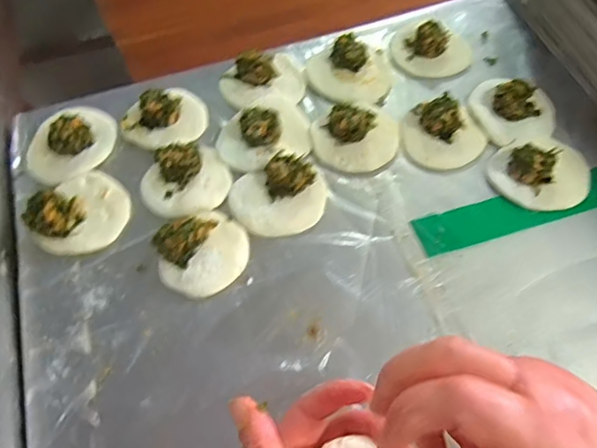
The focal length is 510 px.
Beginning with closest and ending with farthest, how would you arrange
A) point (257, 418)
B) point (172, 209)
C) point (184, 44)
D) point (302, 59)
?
point (257, 418), point (172, 209), point (302, 59), point (184, 44)

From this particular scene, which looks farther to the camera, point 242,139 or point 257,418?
point 242,139

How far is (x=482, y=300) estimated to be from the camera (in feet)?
1.50

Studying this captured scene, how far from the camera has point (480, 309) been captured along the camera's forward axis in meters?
0.45

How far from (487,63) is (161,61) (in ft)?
2.59

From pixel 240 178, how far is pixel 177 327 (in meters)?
0.17

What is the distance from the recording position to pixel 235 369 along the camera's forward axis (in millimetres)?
442

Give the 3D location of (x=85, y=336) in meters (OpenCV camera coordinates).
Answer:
(-0.193, 0.102, 0.469)

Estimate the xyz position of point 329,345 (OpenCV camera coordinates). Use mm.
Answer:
(28, 107, 447)

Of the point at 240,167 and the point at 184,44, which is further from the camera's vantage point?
the point at 184,44

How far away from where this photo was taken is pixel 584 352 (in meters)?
0.44

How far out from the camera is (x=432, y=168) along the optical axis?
0.53 m

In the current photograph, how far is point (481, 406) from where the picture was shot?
0.18 metres

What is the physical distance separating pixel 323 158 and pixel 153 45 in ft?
2.44

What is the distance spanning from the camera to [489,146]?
53.7 cm

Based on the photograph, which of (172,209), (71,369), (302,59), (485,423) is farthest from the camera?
(302,59)

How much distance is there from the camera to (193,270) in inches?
19.15

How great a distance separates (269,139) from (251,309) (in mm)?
189

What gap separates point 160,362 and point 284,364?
0.11m

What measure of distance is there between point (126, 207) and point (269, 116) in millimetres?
178

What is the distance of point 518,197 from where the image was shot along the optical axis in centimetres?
50.3

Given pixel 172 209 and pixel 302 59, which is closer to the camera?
pixel 172 209

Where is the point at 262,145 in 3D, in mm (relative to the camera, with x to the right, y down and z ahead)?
(-39, -85, 555)
